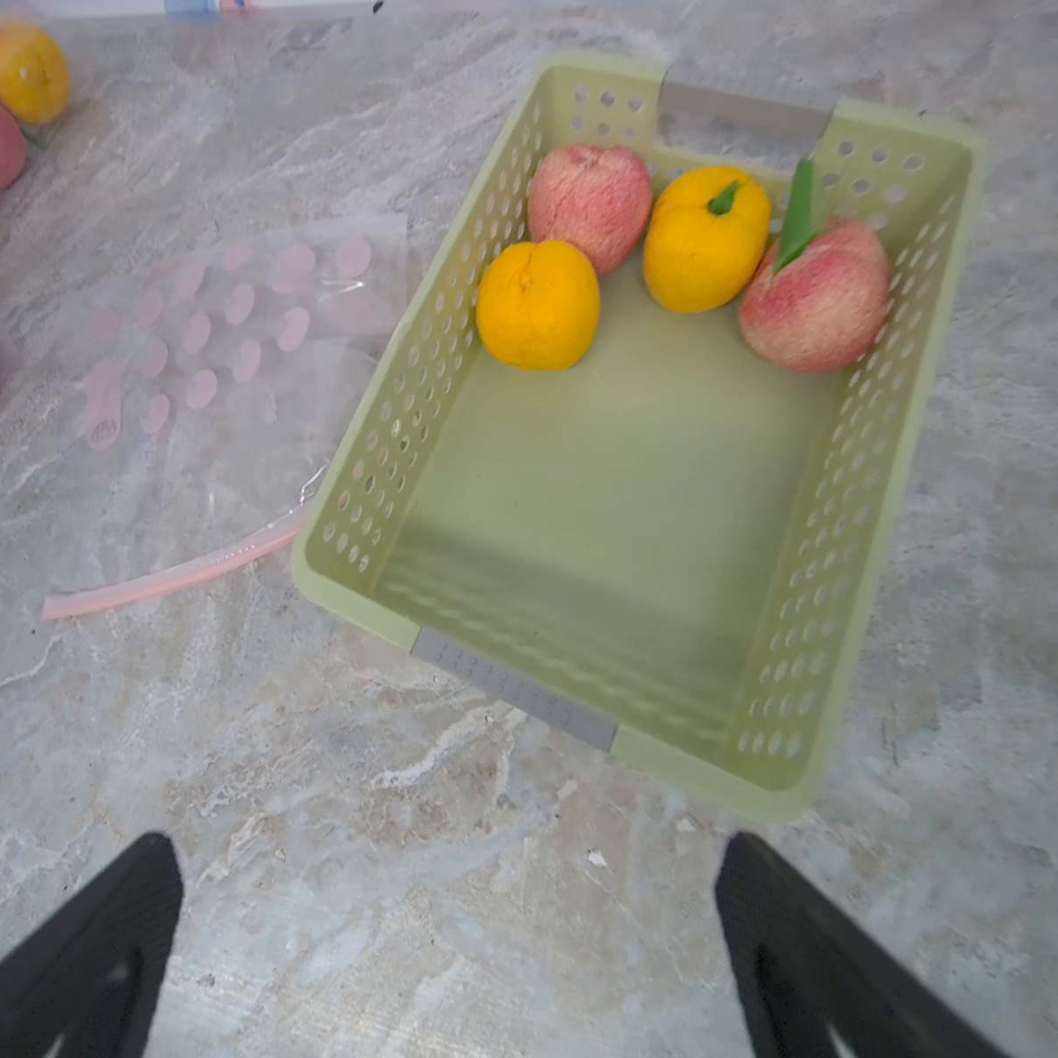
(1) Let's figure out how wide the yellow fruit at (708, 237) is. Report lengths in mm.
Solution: 60 mm
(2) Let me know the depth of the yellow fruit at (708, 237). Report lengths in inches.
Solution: 12.2 in
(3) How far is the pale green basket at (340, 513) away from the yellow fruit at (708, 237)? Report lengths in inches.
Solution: 9.2 in
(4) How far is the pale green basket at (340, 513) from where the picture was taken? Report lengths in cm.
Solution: 27.3 cm
